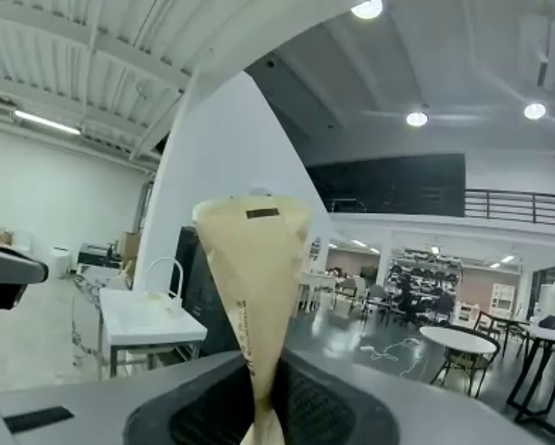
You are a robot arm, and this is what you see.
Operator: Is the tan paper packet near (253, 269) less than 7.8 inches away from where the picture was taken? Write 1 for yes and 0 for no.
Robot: 1
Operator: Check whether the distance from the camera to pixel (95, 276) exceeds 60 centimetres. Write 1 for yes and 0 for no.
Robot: 1
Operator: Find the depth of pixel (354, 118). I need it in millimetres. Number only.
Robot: 7184
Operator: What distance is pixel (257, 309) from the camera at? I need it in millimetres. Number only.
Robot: 93
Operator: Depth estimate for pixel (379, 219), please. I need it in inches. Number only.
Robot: 241.4
